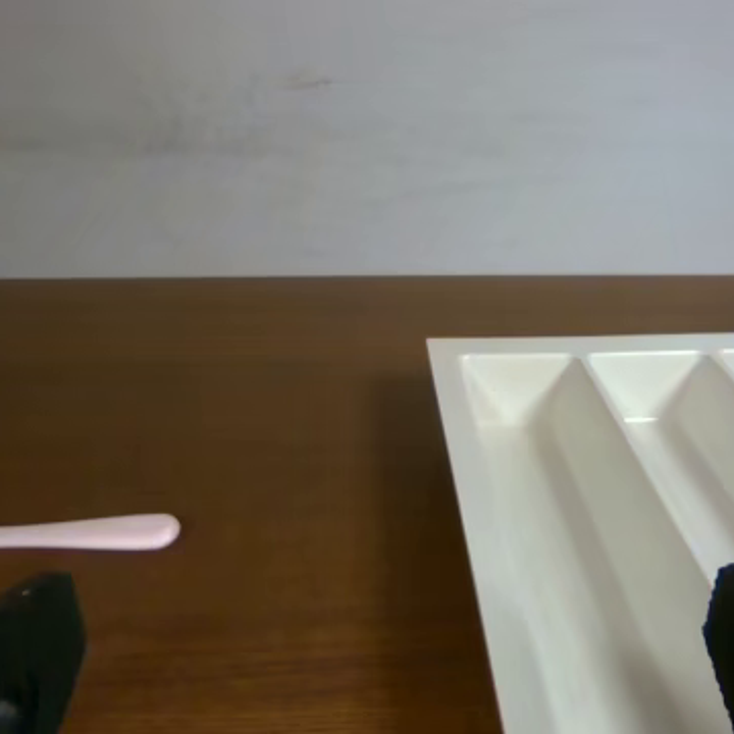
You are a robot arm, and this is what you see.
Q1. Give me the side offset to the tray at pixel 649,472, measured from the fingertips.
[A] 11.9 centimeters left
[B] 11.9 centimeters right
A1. B

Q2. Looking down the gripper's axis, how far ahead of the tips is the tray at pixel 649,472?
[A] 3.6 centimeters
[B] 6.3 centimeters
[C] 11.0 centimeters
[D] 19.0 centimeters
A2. D

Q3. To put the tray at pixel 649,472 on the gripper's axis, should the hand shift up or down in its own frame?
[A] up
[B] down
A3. B

